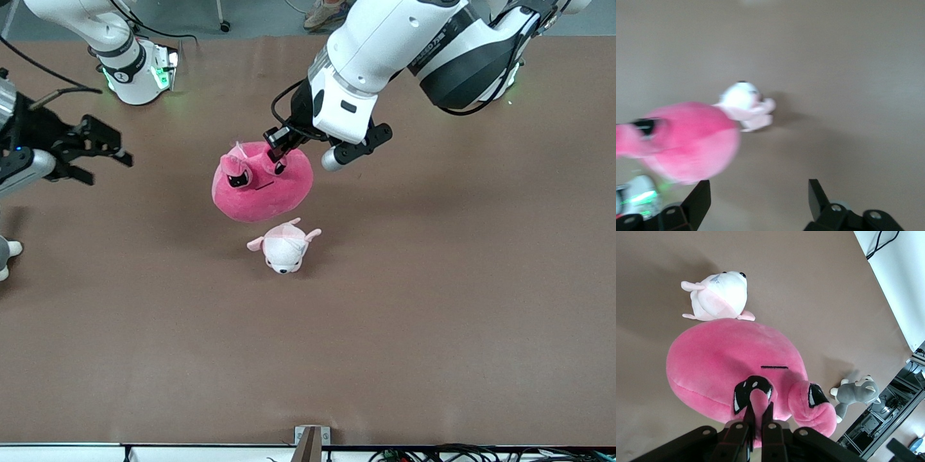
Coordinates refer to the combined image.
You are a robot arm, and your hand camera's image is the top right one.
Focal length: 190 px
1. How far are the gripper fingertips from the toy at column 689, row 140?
138 mm.
